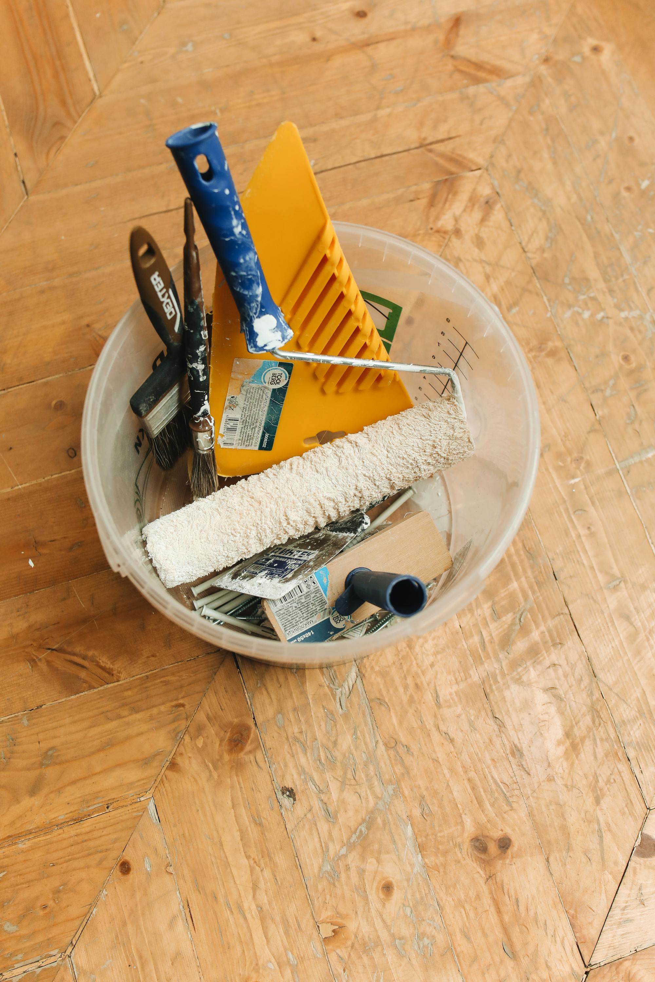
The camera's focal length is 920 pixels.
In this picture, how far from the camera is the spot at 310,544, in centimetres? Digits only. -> 63.7
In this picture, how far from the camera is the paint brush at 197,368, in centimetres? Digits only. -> 56.8
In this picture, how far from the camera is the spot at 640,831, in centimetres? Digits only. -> 69.2
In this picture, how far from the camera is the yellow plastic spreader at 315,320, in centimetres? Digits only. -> 60.8
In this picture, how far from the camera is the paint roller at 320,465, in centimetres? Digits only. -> 62.2
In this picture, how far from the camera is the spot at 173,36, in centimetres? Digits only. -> 73.3
